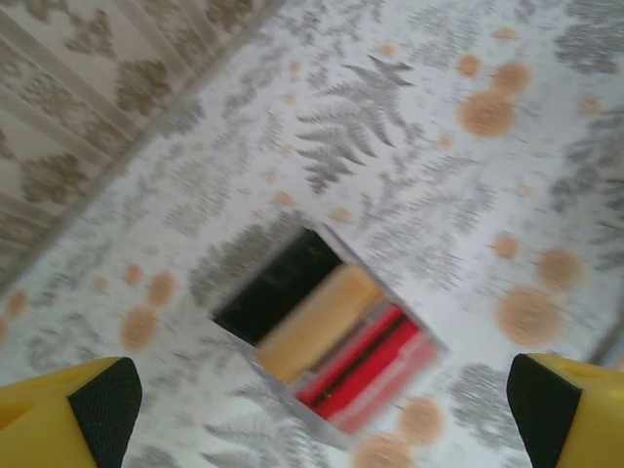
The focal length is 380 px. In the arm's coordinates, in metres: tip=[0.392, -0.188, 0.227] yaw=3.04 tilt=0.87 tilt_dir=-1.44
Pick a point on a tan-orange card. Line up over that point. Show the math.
Tan-orange card: at (318, 321)
Spot straight below the gripper: (394, 383)
Error right in the picture ≈ -0.043 m
Error up in the picture ≈ 0.039 m
Picture right, in the arm's axes = (cos(yaw), sin(yaw)) = (cos(3.04), sin(3.04)) = (-0.995, 0.101)
Picture up, in the arm's axes = (-sin(yaw), cos(yaw)) = (-0.101, -0.995)
Move = error right × picture right + error up × picture up = -0.043 × (-0.995, 0.101) + 0.039 × (-0.101, -0.995) = (0.039, -0.043) m
New position = tip + move = (0.392, -0.188) + (0.039, -0.043) = (0.431, -0.231) m
Distance to move = √(0.039² + (-0.043)²) = 0.058 m
Lined up already (within 0.02 m)? 0.058 ≥ 0.02, so no
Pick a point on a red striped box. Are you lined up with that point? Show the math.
Red striped box: at (384, 365)
Spot straight below the gripper: (394, 383)
Error right in the picture ≈ -0.004 m
Error up in the picture ≈ 0.012 m
Picture right, in the arm's axes = (cos(yaw), sin(yaw)) = (cos(3.04), sin(3.04)) = (-0.995, 0.101)
Picture up, in the arm's axes = (-sin(yaw), cos(yaw)) = (-0.101, -0.995)
Move = error right × picture right + error up × picture up = -0.004 × (-0.995, 0.101) + 0.012 × (-0.101, -0.995) = (0.003, -0.012) m
New position = tip + move = (0.392, -0.188) + (0.003, -0.012) = (0.395, -0.200) m
Distance to move = √(0.003² + (-0.012)²) = 0.012 m
Lined up (within 0.02 m)? 0.012 < 0.02, so yes
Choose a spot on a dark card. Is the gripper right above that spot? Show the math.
Dark card: at (277, 288)
Spot straight below the gripper: (394, 383)
Error right in the picture ≈ -0.067 m
Error up in the picture ≈ 0.060 m
Picture right, in the arm's axes = (cos(yaw), sin(yaw)) = (cos(3.04), sin(3.04)) = (-0.995, 0.101)
Picture up, in the arm's axes = (-sin(yaw), cos(yaw)) = (-0.101, -0.995)
Move = error right × picture right + error up × picture up = -0.067 × (-0.995, 0.101) + 0.060 × (-0.101, -0.995) = (0.061, -0.066) m
New position = tip + move = (0.392, -0.188) + (0.061, -0.066) = (0.453, -0.254) m
Distance to move = √(0.061² + (-0.066)²) = 0.090 m
Lined up (within 0.02 m)? 0.090 ≥ 0.02, so no
